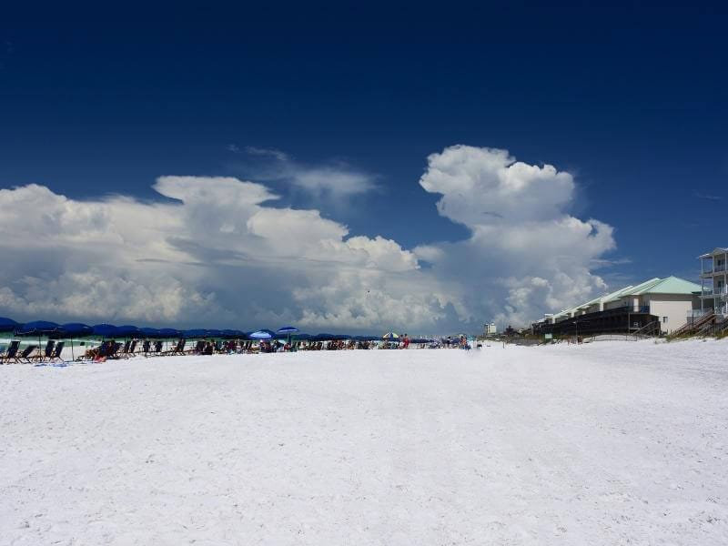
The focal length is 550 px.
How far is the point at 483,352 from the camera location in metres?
52.6

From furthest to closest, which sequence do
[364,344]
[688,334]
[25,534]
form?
1. [364,344]
2. [688,334]
3. [25,534]

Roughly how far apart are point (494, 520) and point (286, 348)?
4511cm

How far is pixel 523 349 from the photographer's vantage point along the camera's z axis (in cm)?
6078

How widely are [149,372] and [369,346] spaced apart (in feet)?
186

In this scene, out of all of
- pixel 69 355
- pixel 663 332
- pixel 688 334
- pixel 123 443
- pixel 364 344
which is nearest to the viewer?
pixel 123 443

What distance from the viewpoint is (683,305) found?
6712 centimetres

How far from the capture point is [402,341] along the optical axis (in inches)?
2842

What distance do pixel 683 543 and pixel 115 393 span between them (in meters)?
13.5

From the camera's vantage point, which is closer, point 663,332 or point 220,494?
point 220,494

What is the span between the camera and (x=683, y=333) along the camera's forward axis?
37000 mm

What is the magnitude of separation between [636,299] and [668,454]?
68.5m

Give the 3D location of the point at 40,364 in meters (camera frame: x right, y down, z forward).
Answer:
(-15.66, 4.43, 26.80)

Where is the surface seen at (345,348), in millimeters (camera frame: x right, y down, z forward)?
(-2191, 8818, 65000)

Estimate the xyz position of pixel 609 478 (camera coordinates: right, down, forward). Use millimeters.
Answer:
(3961, 3314, 8938)

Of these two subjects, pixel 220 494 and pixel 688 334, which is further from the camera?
pixel 688 334

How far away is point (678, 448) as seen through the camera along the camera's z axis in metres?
10.6

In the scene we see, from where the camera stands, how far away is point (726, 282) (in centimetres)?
5212

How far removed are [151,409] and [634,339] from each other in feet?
154

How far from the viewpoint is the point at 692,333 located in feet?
117

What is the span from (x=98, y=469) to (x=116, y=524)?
230 cm

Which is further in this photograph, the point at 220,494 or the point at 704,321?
the point at 704,321

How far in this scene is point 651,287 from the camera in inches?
2926
